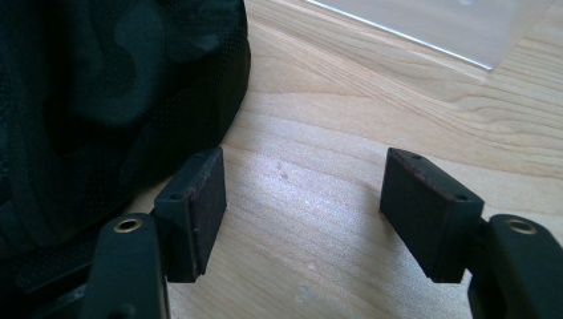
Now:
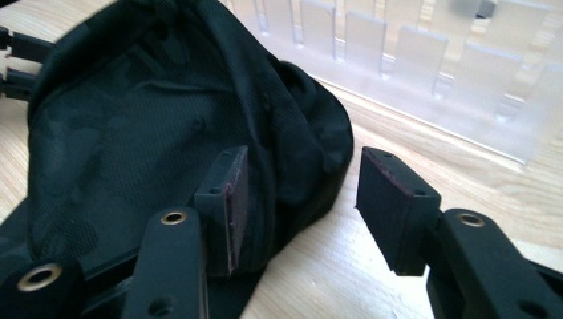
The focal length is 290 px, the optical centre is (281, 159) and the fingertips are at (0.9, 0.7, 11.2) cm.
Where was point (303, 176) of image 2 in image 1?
[139, 74]
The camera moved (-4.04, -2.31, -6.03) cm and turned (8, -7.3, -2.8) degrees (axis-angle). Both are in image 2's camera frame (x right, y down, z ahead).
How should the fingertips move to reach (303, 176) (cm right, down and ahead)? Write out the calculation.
In image 1: (139, 74)
Lens distortion: small
With the camera's turn undone = (139, 74) rotated by (-8, 7.3, 2.8) degrees = (189, 114)
Shift in x = 189 - 303 = -114 px
Pixels from centre = 189 - 281 = -92 px
Depth = (focal length * move right - pixels from centre * move ahead) / shift = (290 * (-4.04) - (-92) * (-6.03)) / (-114) = (-1171.6 - 554.76) / (-114) = -1726.36 / (-114) = 15.1 cm
Right of the camera = (x - centre x) * depth / focal length = (303 - 281) * 15.1 / 290 = 1.1 cm
Down from the camera = (y - centre y) * depth / focal length = (176 - 159) * 15.1 / 290 = 0.9 cm
From the fingertips = (right, down, depth) - fingertips = (1.1, 0.9, 15.1) - (0.9, 0.7, 11.2) = (0.2, 0.2, 3.9) cm
Between the fingers? no
